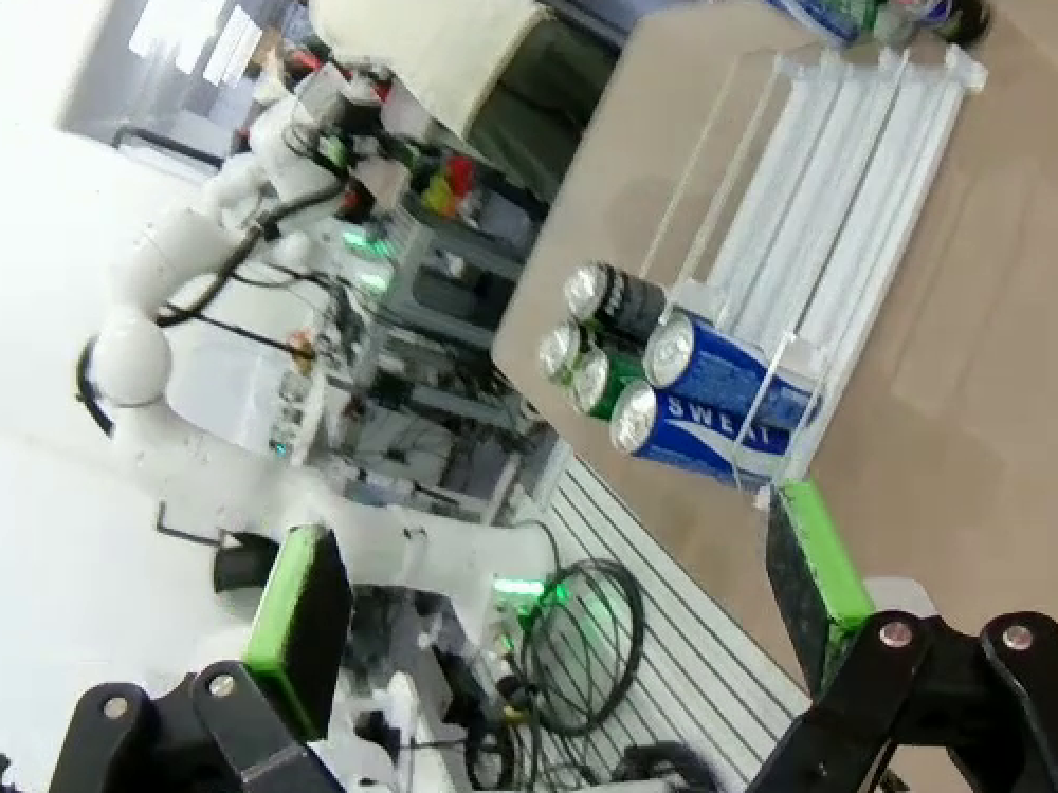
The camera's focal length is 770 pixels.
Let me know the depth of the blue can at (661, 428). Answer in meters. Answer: About 0.513 meters from the camera.
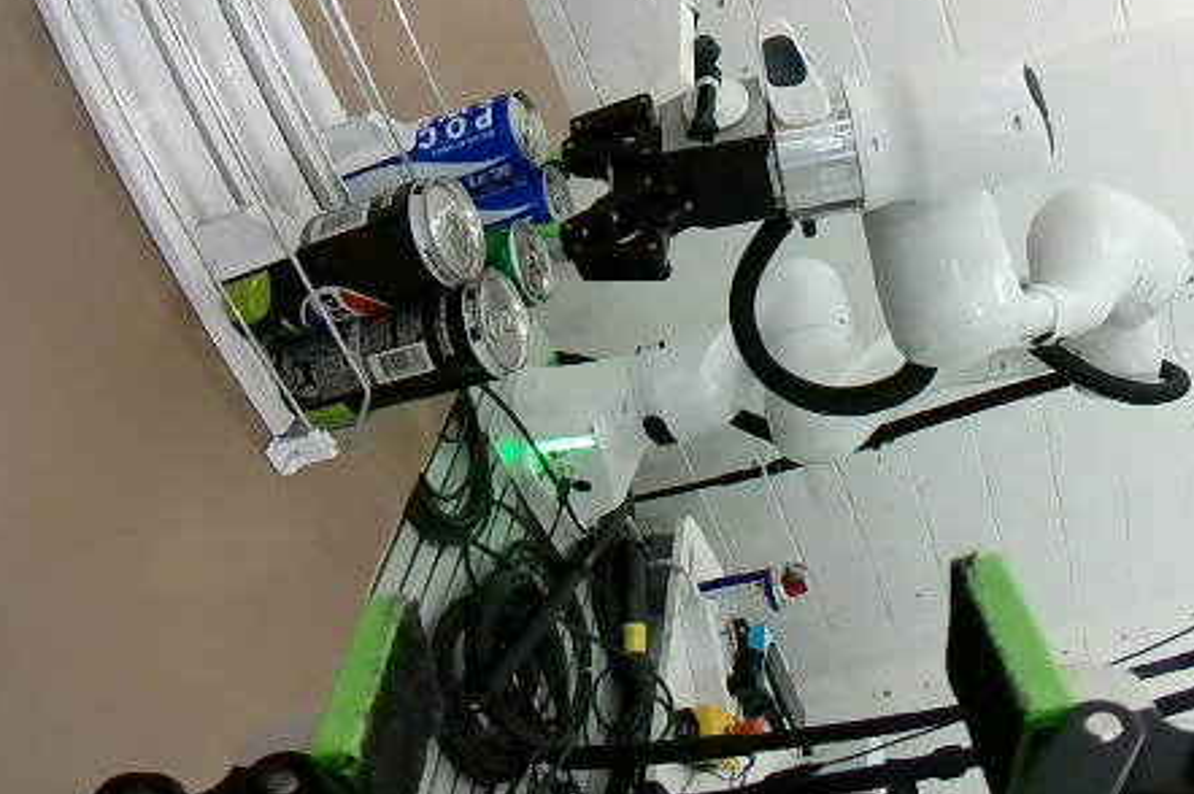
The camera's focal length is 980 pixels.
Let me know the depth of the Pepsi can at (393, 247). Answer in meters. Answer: About 0.436 meters from the camera.
